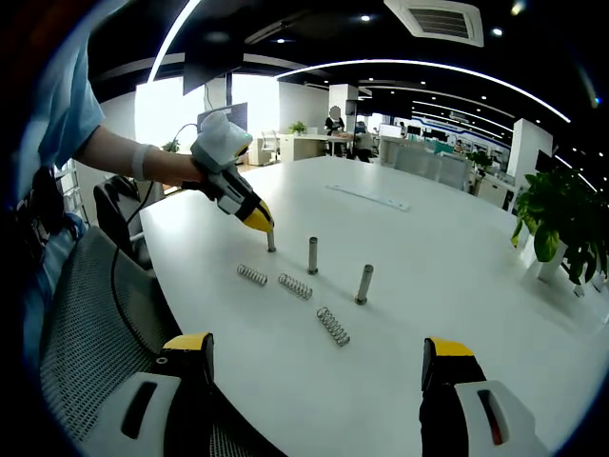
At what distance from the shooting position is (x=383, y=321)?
0.230 metres

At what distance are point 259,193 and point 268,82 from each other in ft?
16.092

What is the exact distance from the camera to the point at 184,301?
0.781 feet

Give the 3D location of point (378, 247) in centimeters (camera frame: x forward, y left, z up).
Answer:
(37.1, -12.2, -0.8)

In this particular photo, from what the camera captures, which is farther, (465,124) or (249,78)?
(465,124)

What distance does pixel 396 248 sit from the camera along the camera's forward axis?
0.371 meters

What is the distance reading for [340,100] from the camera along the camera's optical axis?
4.219m

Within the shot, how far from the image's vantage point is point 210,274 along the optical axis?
291mm

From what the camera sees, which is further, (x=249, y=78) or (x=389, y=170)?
(x=249, y=78)

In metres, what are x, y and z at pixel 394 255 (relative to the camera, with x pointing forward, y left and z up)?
(0.348, -0.147, -0.024)

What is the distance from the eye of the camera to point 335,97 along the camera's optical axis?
426.9 centimetres

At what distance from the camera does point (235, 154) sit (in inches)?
9.66

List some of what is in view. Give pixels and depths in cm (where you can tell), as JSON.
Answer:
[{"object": "mesh chair", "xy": [86, 313]}, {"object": "pins", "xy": [312, 255], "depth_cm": 28.8}]

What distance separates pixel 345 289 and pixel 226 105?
1.091m

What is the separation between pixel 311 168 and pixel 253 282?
772mm

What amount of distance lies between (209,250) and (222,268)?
6.6 cm

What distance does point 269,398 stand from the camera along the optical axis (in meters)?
0.146

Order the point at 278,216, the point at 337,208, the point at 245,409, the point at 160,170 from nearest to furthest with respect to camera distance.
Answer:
the point at 245,409 → the point at 160,170 → the point at 278,216 → the point at 337,208
